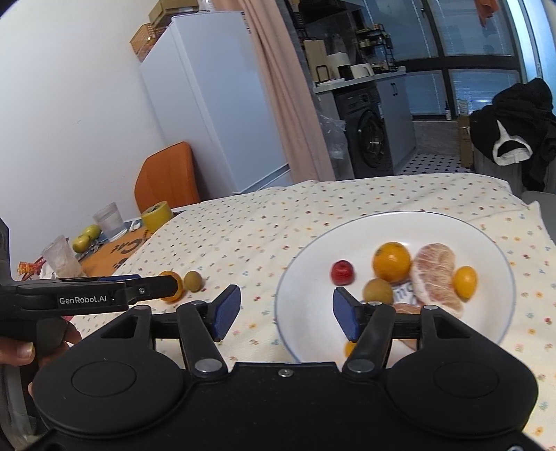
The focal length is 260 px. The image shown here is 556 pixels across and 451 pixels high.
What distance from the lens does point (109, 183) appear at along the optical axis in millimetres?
1136

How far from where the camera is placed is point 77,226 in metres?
1.025

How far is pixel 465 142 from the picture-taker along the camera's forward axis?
176.0cm

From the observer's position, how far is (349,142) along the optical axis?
61.34 inches

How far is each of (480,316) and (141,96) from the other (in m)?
1.615

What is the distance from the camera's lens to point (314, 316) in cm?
22.0

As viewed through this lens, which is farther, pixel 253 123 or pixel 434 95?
pixel 434 95

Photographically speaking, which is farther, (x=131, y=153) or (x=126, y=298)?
(x=131, y=153)

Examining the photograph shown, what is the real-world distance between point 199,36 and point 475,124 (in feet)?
3.893

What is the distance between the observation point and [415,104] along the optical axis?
223.1 cm

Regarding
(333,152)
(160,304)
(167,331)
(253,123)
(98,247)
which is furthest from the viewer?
(333,152)

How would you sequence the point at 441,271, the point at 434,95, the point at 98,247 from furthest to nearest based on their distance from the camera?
the point at 434,95 → the point at 98,247 → the point at 441,271

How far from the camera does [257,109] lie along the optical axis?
109.2cm

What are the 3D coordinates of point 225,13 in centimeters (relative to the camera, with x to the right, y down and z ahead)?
(-28.0, -100.2, 86.5)

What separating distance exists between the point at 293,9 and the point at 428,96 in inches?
65.36

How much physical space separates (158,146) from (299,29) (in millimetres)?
1139

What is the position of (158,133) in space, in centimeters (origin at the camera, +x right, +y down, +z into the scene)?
(-72.4, -54.5, 127.6)

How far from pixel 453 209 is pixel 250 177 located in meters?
0.941

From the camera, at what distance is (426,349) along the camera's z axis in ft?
0.189

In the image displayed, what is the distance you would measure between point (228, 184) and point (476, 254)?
1.040 meters

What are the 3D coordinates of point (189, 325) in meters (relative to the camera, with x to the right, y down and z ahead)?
(-0.032, 0.031, 0.077)

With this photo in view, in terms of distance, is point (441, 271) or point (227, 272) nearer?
point (441, 271)

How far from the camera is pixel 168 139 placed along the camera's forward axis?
1263 millimetres
